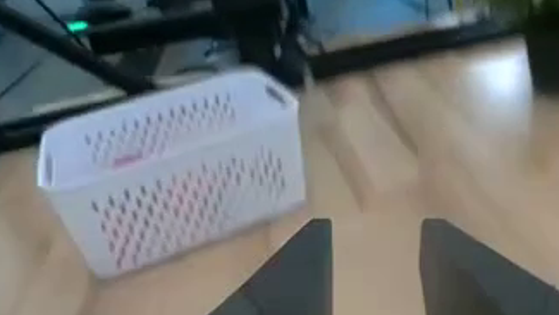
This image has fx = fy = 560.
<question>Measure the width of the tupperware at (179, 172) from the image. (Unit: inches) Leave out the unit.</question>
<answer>6.9</answer>
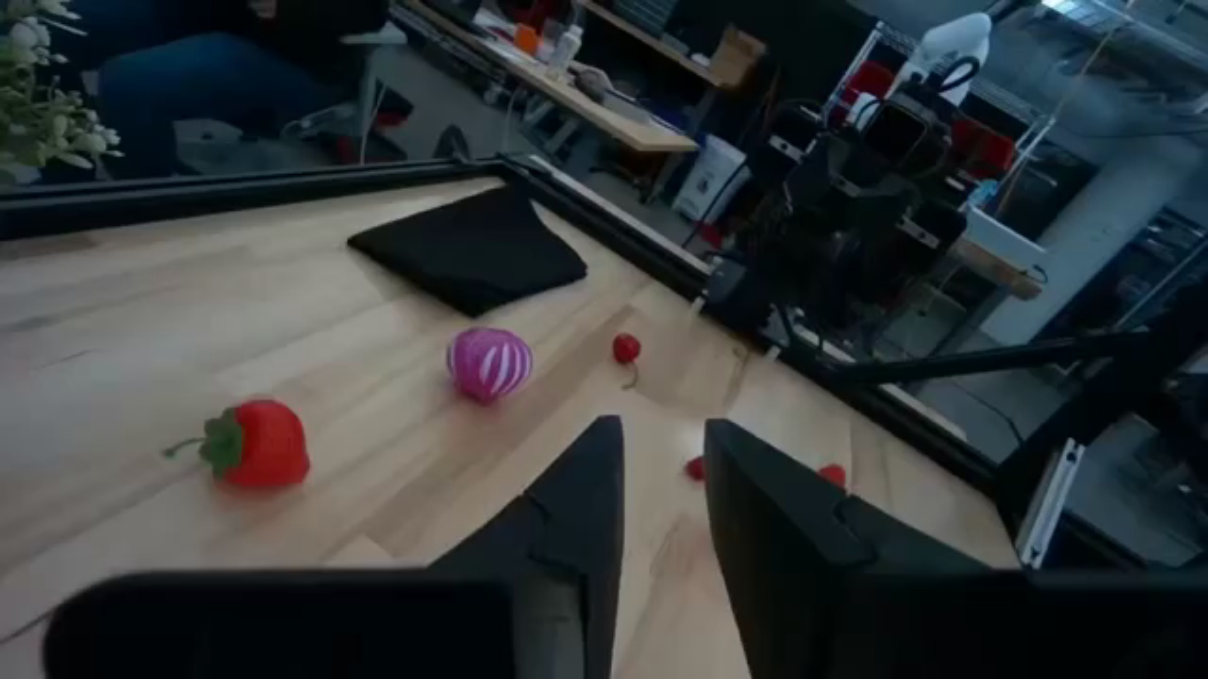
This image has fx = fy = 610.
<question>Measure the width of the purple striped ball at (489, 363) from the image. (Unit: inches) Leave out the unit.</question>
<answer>2.1</answer>
